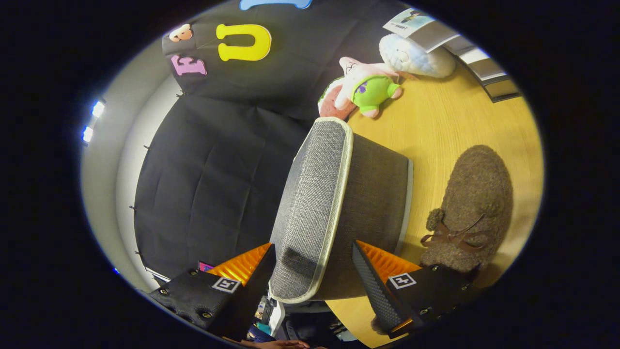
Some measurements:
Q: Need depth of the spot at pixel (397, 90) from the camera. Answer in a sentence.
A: Relative to the camera, the spot at pixel (397, 90) sits at a depth of 272 mm.
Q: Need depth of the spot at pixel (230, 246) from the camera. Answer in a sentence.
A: Relative to the camera, the spot at pixel (230, 246) sits at a depth of 837 mm.
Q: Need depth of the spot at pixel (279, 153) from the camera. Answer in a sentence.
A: Relative to the camera, the spot at pixel (279, 153) sits at a depth of 1002 mm.
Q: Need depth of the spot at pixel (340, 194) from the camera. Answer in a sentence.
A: Relative to the camera, the spot at pixel (340, 194) sits at a depth of 132 mm.
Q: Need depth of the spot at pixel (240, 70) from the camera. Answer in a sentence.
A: Relative to the camera, the spot at pixel (240, 70) sits at a depth of 578 mm.
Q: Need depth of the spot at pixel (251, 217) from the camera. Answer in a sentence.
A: Relative to the camera, the spot at pixel (251, 217) sits at a depth of 899 mm.
